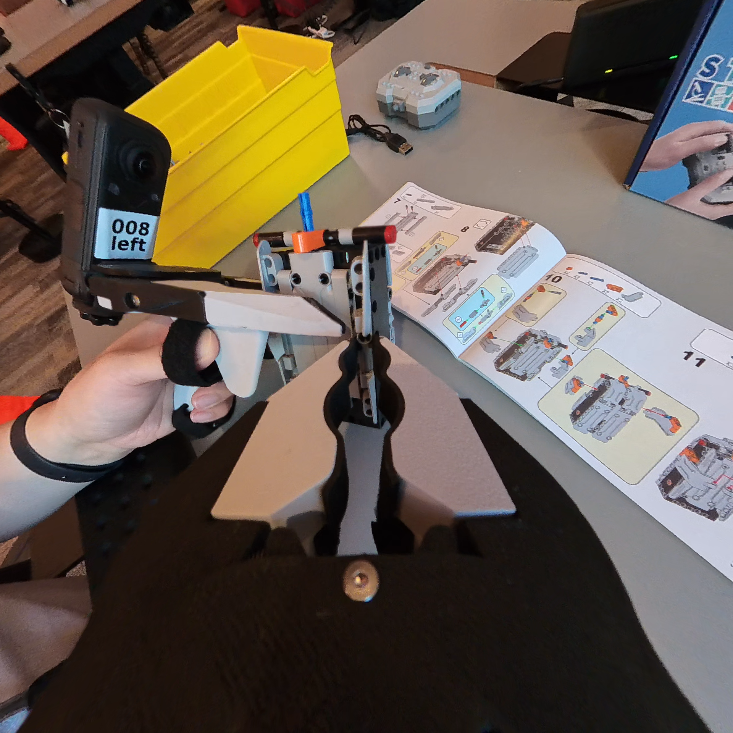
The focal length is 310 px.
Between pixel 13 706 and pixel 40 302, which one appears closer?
pixel 13 706

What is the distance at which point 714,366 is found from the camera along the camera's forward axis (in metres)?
0.186

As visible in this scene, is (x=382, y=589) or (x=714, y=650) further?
(x=714, y=650)

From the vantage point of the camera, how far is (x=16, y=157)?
322.7cm

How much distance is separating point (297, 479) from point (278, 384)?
209mm

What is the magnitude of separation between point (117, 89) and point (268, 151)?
1.506m

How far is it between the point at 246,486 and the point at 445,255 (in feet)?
0.820

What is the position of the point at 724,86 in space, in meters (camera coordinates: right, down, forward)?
(0.206, -0.161, 0.177)

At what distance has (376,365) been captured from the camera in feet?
0.437

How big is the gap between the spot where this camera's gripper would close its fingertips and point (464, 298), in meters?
0.120

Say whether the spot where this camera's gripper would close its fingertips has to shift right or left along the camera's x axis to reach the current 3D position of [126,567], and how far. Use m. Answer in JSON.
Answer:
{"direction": "left", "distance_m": 0.042}

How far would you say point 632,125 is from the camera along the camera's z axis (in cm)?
28.4

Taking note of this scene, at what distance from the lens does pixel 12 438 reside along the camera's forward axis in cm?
20.9

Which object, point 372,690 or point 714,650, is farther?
point 714,650

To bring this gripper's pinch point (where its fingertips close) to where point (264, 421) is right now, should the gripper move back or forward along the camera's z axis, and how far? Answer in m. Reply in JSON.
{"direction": "back", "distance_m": 0.066}

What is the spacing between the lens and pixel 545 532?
6.1cm

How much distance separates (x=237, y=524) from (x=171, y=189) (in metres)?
0.338

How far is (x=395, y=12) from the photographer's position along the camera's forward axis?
83.24 inches

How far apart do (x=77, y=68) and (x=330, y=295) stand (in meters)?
1.547

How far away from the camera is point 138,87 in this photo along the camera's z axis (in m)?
1.117

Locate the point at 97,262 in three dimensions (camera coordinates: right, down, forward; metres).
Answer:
(-0.163, -0.063, 0.186)

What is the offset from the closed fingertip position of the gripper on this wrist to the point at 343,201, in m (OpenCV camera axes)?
(-0.025, -0.177, 0.200)

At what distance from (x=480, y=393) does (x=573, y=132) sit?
287 mm

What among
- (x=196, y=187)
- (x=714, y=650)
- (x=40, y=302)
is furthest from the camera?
(x=40, y=302)

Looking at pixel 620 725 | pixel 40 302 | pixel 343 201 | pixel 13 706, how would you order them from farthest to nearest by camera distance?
pixel 40 302 → pixel 343 201 → pixel 13 706 → pixel 620 725

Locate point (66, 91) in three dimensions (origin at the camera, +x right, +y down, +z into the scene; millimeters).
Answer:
(-1059, -970, 1086)

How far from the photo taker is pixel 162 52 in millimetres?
3380
